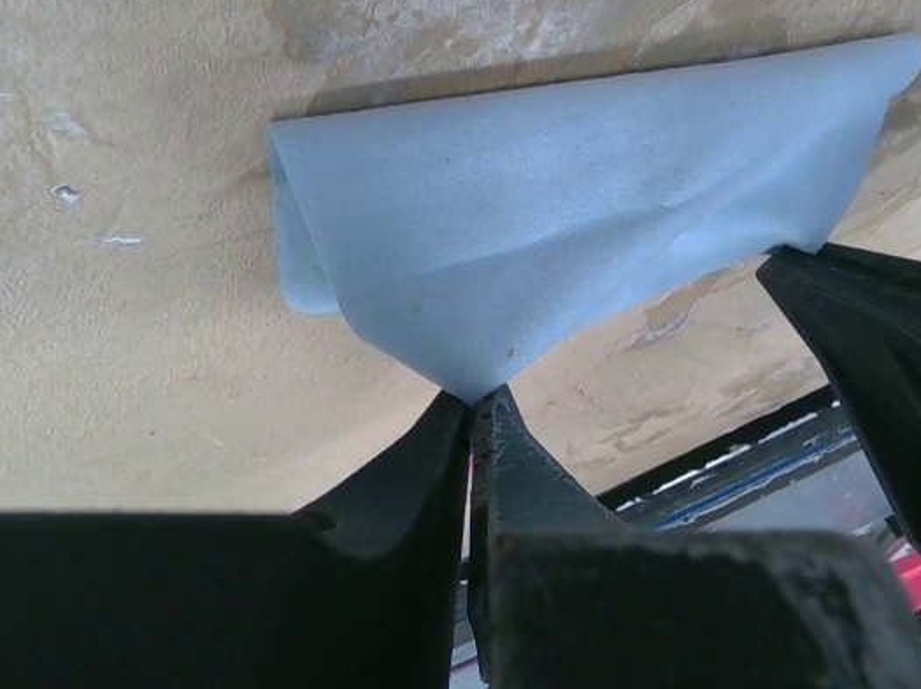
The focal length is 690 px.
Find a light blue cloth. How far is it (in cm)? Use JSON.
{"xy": [476, 227], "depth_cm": 13.0}
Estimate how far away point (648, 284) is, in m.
0.168
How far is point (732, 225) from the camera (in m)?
0.160
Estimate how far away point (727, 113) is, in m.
0.139
